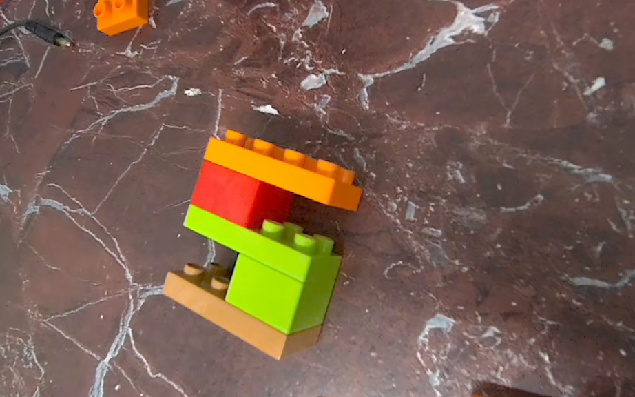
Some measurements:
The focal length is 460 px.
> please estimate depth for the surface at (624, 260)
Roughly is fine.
16 centimeters
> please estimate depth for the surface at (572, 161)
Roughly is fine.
17 centimeters
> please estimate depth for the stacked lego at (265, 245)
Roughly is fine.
19 centimeters
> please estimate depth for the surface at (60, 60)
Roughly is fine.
31 centimeters
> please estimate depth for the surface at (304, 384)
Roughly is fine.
21 centimeters
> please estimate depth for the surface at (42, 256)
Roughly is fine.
29 centimeters
